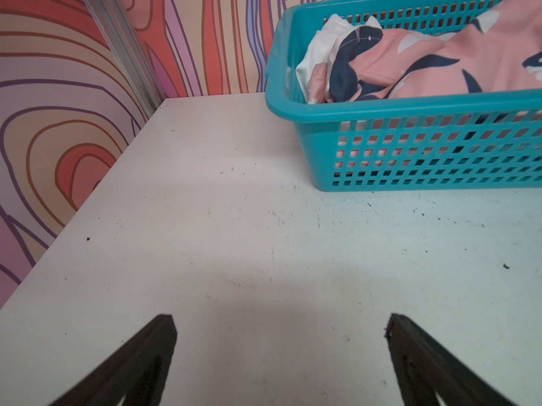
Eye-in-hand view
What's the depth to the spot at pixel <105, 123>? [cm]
That's 33.6 cm.
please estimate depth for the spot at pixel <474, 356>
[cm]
Somewhere near 13.6 cm.
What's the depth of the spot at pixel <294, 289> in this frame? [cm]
Looks like 17.8 cm.
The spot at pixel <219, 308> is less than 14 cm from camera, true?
no
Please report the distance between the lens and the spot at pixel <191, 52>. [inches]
Depth: 15.9 in.
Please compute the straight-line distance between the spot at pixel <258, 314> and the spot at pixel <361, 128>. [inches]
5.9 in or so.
